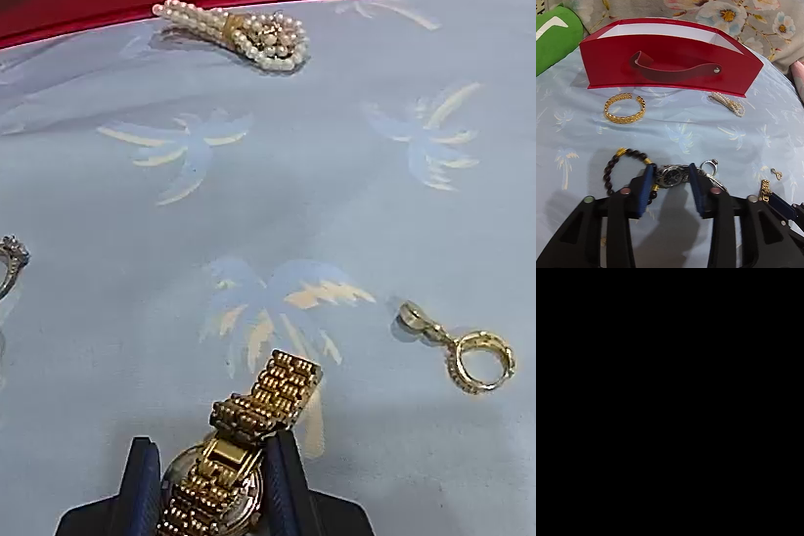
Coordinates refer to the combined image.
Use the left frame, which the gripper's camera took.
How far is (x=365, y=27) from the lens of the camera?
0.742 ft

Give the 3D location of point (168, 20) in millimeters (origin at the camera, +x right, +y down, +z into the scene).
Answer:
(-42, -109, 249)

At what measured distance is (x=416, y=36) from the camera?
0.717ft

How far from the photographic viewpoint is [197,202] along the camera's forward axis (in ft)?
0.574

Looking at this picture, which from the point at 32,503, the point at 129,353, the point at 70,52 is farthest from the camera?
the point at 70,52

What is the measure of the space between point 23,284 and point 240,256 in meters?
0.064

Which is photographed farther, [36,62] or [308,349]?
[36,62]

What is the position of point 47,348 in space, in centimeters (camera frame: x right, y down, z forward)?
(-5.8, 2.1, 15.1)

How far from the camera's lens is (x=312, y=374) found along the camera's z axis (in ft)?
0.444

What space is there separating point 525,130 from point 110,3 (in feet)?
0.614

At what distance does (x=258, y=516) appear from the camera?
116 millimetres

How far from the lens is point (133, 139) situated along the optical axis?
0.641 feet

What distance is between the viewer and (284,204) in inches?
6.70

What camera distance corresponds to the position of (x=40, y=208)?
0.183 meters

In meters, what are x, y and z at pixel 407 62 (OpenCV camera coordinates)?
(0.051, -0.075, 0.208)

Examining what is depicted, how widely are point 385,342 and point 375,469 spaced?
0.104 feet

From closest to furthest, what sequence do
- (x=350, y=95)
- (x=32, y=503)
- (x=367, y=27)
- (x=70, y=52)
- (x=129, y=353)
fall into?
(x=32, y=503)
(x=129, y=353)
(x=350, y=95)
(x=367, y=27)
(x=70, y=52)

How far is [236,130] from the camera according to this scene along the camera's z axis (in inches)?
7.55

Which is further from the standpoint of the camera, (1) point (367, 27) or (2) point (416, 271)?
(1) point (367, 27)

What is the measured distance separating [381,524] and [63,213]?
12.9 centimetres

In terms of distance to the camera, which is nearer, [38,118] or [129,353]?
[129,353]

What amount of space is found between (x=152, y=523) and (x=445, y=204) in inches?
4.47

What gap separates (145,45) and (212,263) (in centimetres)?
12.7
